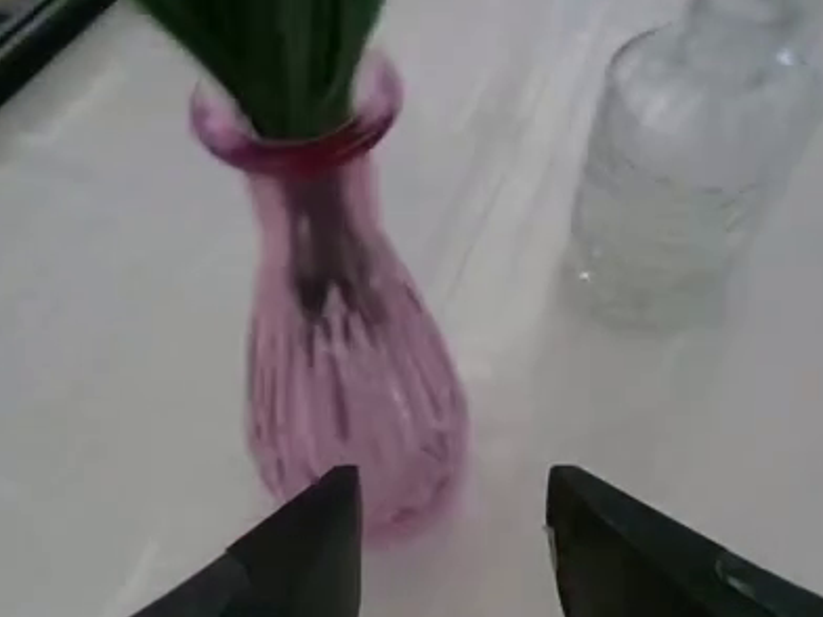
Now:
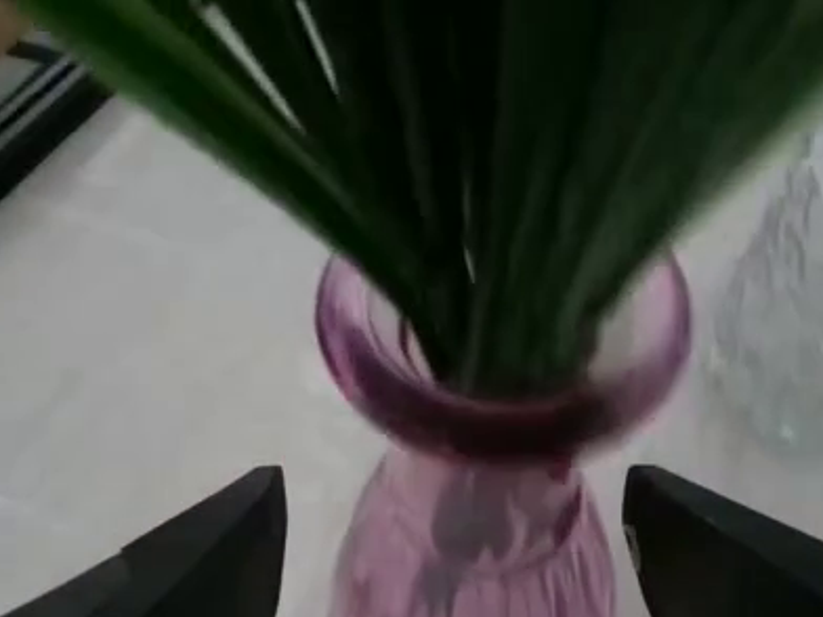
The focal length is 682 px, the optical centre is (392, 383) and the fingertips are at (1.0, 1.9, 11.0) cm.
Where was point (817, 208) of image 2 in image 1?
[620, 112]
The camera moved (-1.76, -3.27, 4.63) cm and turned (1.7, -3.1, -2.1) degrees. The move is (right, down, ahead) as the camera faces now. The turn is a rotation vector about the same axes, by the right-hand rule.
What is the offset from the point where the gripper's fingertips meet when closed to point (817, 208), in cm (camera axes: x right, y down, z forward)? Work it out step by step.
Match in image 1: (620, 112)
Lens distortion: small
Corrected for the turn = (620, 112) rotated by (-1.7, 3.1, 2.1) degrees = (669, 139)
Parallax in x = 669 − 817 = -148 px
Pixels from centre = 669 − 392 = 277 px
Depth = (focal length × move right − pixels from centre × move ahead) ÷ parallax = (682 × (-1.76) − 277 × 4.63) ÷ (-148) = (-1200.32 − 1282.51) ÷ (-148) = -2482.83 ÷ (-148) = 16.8 cm
Right of the camera = (x − centre x) × depth ÷ focal length = (817 − 392) × 16.8 ÷ 682 = 10.5 cm
Down from the camera = (y − centre y) × depth ÷ focal length = (208 − 383) × 16.8 ÷ 682 = -4.3 cm
From the fingertips = (right, down, depth) − fingertips = (10.5, -4.3, 16.8) − (1.0, 1.9, 11.0) = (9.5, -6.2, 5.8) cm
Would closing now pinch that exact spot? no
